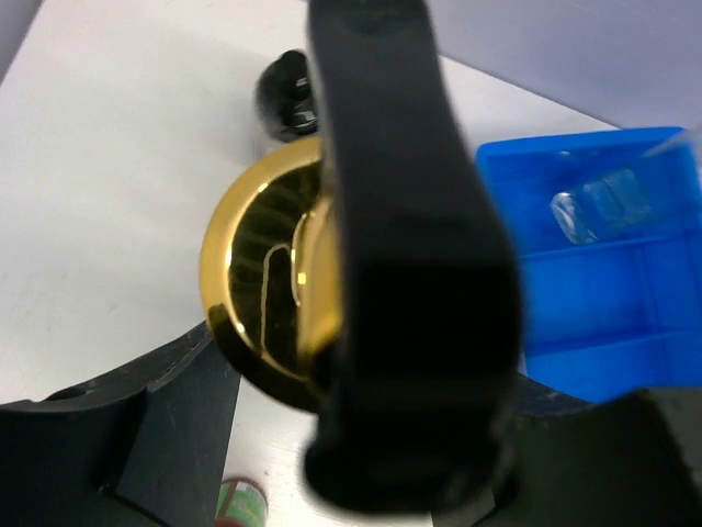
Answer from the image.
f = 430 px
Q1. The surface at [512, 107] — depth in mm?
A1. 445 mm

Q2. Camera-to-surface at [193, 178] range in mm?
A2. 396 mm

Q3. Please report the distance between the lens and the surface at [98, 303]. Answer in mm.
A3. 373 mm

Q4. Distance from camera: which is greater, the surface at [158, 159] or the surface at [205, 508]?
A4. the surface at [158, 159]

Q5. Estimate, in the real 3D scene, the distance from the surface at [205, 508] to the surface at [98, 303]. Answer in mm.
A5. 324 mm

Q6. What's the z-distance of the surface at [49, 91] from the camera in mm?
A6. 391 mm

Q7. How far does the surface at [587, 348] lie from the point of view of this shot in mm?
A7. 406 mm

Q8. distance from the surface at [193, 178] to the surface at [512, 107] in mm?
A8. 329 mm

